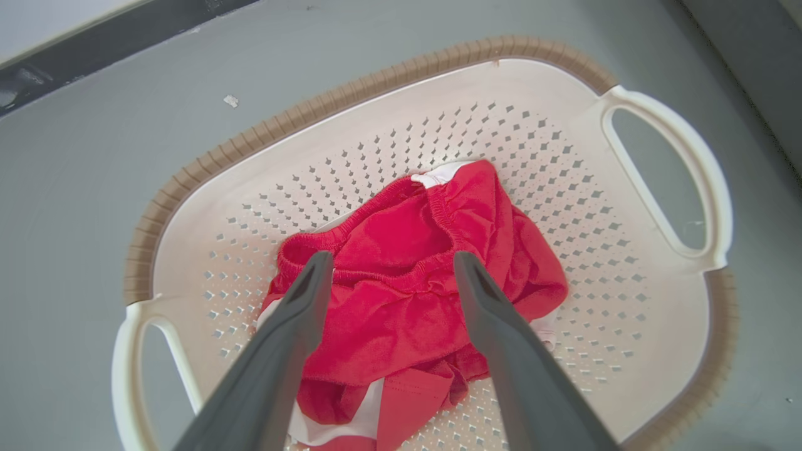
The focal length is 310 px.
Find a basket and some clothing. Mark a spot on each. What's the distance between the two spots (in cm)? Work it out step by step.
Basket: at (508, 101), depth ≈ 20.7 cm
Clothing: at (396, 340), depth ≈ 25.1 cm
Difference across the image ≈ 19.4 cm
Depth difference = 25.1 - 20.7 = 4.4 cm
Straight-line distance = sqrt(difference across the image^2 + depth difference^2) = sqrt(19.4^2 + 4.4^2) = 19.9 cm
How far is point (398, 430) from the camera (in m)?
0.230
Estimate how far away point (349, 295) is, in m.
0.258
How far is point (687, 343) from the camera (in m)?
0.164
